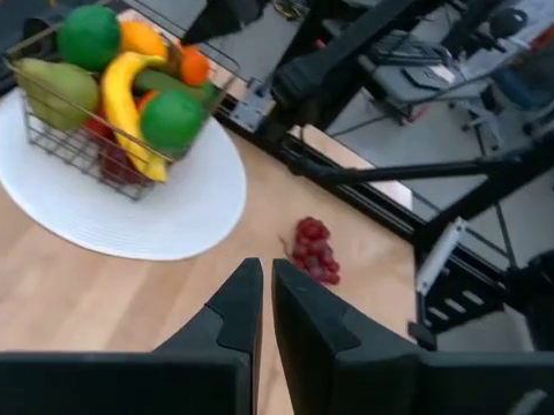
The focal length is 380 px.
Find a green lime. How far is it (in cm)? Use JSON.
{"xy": [90, 35], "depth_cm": 43.9}
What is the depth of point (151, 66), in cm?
52.2
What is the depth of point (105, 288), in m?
0.424
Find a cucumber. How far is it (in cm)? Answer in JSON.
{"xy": [151, 80], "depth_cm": 51.4}
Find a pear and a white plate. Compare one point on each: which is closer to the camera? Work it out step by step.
Pear: at (61, 78), depth ≈ 41.9 cm
White plate: at (162, 228), depth ≈ 50.2 cm
Depths: 41.9 < 50.2
Closer: pear
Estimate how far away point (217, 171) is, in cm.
61.1
